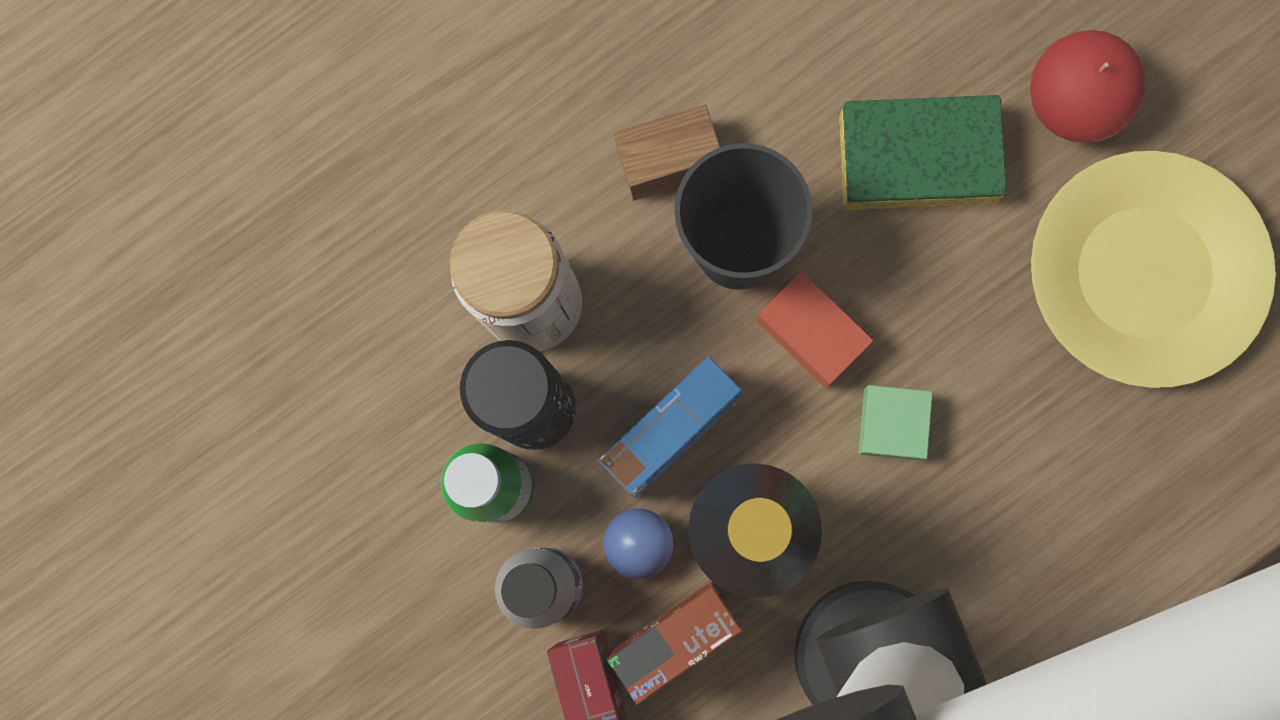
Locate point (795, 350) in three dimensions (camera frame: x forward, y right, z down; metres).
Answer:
(0.877, 0.096, -0.006)

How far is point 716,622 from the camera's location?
79.7 centimetres

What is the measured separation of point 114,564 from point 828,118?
54.1cm

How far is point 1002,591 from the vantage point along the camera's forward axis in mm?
884

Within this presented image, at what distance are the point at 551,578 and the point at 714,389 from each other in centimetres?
14.7

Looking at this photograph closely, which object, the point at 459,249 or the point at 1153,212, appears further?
the point at 1153,212

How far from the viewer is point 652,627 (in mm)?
805

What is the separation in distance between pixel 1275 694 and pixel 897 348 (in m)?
0.469

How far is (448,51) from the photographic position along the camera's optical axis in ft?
3.091

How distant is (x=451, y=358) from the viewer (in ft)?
3.009

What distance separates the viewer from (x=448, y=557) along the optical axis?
35.49 inches

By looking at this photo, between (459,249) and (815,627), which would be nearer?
(459,249)

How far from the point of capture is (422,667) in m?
0.894

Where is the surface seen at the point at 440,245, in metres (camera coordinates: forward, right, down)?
(0.926, -0.130, -0.074)

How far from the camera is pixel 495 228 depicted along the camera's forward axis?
78.1cm

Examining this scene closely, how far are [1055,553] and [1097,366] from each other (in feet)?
0.390

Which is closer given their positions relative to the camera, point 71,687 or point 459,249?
point 459,249
